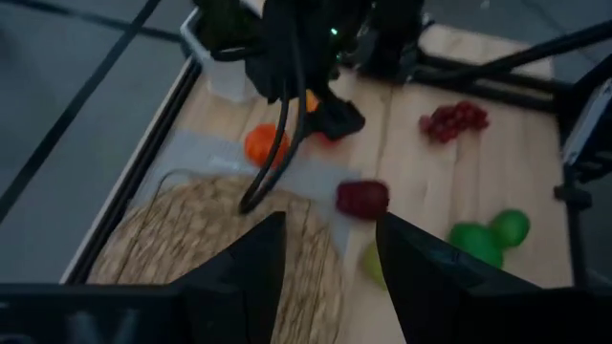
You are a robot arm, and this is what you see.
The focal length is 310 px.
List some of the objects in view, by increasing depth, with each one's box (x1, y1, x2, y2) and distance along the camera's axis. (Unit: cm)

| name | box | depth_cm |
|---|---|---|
| green fruit | [361, 241, 387, 290] | 44.5 |
| green fruit | [448, 223, 503, 269] | 45.1 |
| dark red fruit | [336, 181, 389, 221] | 47.0 |
| green fruit | [490, 209, 530, 249] | 47.6 |
| round woven placemat | [88, 176, 342, 344] | 47.6 |
| orange pumpkin | [244, 123, 289, 168] | 50.5 |
| red grape bunch | [419, 100, 490, 143] | 56.6 |

